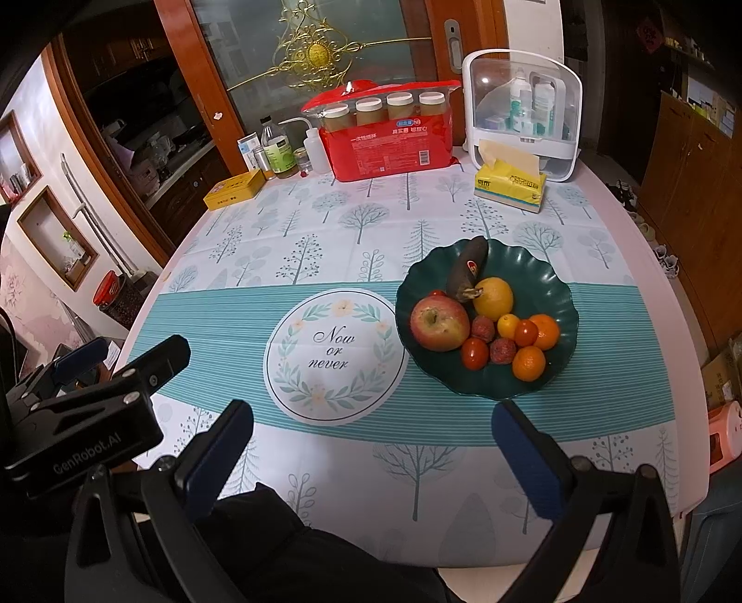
Q1. To slide the dark green scalloped plate located at column 534, row 283 toward the centre of the photo, which side of it should I push, right or left?
A1. right

Q2. If the two objects were actually the same size, which would look bigger in the image, the yellow tissue pack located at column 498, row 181 or the yellow fruit located at column 495, row 300?
A2. the yellow fruit

Q3. Someone ordered these by distance from the lens, farthest first: the yellow fruit located at column 495, row 300, then the yellow tissue pack. Is that wrong or correct?
A3. wrong

